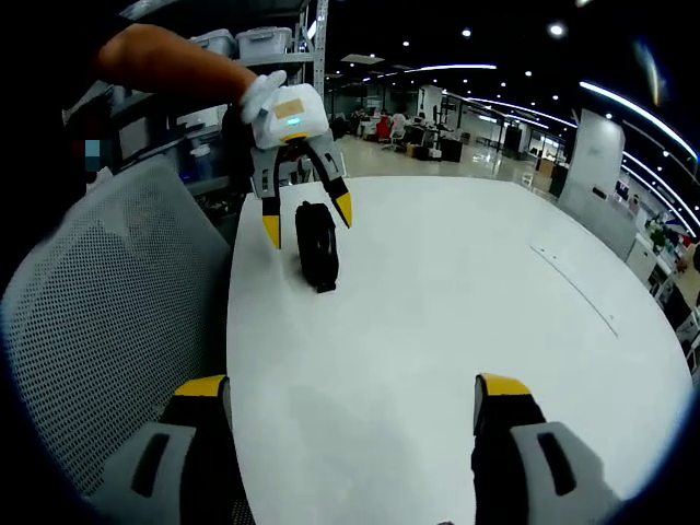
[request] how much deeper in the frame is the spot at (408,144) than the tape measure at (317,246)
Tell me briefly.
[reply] Approximately 3730 mm.
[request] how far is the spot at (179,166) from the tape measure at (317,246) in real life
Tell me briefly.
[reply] Close to 1235 mm.
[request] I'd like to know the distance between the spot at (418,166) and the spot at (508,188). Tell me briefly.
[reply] I'd say 3142 mm.
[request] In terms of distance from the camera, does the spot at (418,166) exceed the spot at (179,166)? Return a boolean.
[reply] True
